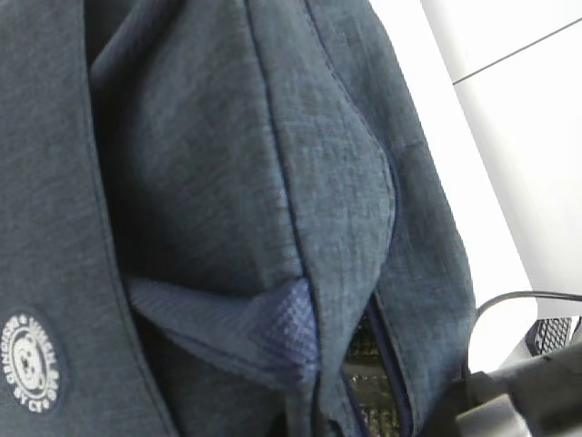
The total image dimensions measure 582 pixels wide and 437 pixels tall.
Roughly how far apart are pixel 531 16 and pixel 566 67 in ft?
0.28

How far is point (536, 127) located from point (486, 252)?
0.657ft

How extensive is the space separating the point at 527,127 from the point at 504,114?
3.9cm

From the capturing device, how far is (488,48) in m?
0.68

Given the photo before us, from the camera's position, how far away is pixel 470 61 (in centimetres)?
70.2

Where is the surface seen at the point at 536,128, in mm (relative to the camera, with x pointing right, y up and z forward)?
(354, 108, 649)

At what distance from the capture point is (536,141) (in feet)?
2.14

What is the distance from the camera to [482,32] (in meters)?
0.68

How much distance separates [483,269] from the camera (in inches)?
23.18

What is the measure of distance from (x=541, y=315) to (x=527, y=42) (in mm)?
397

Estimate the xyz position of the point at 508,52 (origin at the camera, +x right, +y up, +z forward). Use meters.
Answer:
(0.317, 0.220, 0.657)

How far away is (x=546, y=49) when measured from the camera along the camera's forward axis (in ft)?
2.03

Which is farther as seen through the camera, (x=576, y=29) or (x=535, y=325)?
(x=535, y=325)

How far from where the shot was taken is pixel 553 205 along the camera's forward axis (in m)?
0.65

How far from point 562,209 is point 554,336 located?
348 mm

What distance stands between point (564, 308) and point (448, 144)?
28.6 cm

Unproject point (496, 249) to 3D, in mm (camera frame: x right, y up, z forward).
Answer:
(285, -64, 624)

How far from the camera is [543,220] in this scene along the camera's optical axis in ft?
2.16

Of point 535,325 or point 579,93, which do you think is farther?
point 535,325

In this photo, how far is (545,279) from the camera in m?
0.66
